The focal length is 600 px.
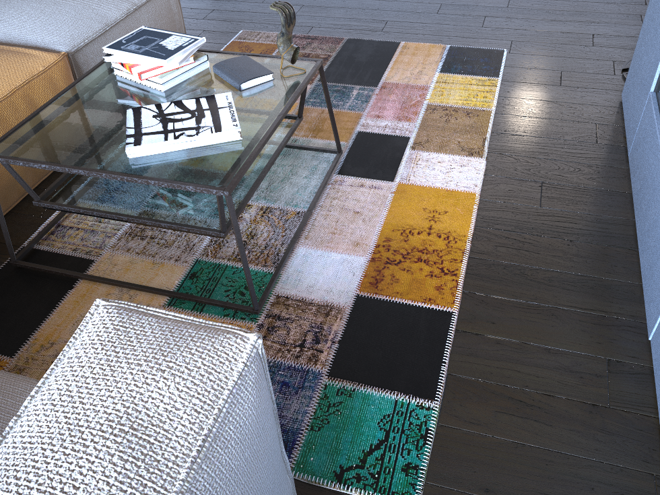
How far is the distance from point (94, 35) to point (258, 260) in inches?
51.2

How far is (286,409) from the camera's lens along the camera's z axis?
145 centimetres

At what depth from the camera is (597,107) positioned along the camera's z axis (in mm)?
2467

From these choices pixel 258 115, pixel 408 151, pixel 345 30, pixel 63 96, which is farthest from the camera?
pixel 345 30

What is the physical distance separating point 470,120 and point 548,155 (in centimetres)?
36

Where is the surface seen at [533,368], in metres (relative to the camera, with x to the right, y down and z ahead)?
(0.52, 0.31, 1.51)

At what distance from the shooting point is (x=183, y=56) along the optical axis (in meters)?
1.87

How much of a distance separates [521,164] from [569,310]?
717mm

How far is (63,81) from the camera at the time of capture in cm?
224

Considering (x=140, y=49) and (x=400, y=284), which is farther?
(x=140, y=49)

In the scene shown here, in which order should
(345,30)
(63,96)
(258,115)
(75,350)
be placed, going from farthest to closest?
(345,30) → (63,96) → (258,115) → (75,350)

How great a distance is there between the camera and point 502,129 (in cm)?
237

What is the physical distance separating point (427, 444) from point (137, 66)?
1402 mm

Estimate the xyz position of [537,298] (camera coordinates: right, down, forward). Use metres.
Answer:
(0.59, 0.14, 1.69)

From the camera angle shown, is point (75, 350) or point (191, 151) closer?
point (75, 350)

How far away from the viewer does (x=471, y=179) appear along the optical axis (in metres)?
2.12

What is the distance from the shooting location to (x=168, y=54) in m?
1.85

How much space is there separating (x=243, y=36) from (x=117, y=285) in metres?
1.89

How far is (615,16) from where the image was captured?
10.4ft

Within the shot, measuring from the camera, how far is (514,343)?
62.0 inches

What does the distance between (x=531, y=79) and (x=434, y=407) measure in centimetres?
181

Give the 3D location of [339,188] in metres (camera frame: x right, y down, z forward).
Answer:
(0.03, -0.21, 2.12)

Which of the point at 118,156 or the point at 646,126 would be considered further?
the point at 646,126
